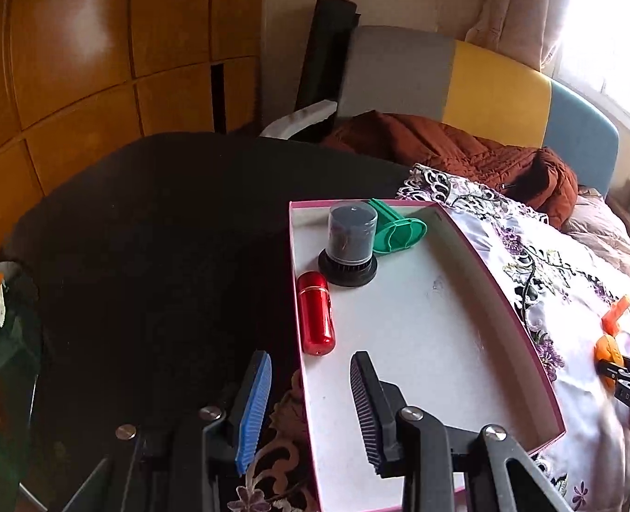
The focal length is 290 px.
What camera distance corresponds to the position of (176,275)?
0.879ft

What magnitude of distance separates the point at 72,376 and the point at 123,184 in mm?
373

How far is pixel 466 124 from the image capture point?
2.640ft

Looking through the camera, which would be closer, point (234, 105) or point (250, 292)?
point (250, 292)

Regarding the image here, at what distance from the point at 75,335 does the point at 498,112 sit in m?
1.163

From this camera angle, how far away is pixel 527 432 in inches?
5.86

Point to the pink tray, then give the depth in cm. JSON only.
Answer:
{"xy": [428, 367], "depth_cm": 20.0}

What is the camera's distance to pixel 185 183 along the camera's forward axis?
16.31 inches

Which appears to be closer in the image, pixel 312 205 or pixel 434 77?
pixel 312 205

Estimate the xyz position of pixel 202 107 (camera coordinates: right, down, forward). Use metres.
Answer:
(-0.437, -0.598, 0.966)

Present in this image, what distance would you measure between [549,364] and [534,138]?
0.904 meters

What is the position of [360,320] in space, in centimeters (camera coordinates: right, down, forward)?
(3.8, 5.4, 23.3)

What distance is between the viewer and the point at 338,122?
99.0 centimetres

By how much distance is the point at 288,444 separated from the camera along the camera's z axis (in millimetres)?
155

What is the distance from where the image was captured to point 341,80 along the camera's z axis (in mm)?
915

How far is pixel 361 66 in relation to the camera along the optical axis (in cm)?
86.4

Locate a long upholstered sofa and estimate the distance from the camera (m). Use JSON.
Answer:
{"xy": [470, 84], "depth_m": 0.740}

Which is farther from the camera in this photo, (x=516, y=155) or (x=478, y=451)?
(x=516, y=155)

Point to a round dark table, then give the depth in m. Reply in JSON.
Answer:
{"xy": [168, 237], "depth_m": 0.314}

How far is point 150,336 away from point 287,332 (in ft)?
0.400
